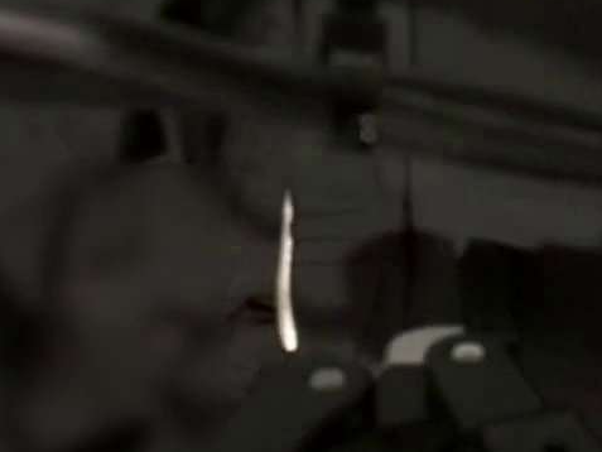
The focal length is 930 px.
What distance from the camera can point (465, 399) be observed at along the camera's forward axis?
113mm

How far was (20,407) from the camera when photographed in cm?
21.2

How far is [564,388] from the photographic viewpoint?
16.0 cm

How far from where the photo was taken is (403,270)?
0.170 meters

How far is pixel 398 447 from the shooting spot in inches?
4.58

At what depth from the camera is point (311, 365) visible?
0.395 ft

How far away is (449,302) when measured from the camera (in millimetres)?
167
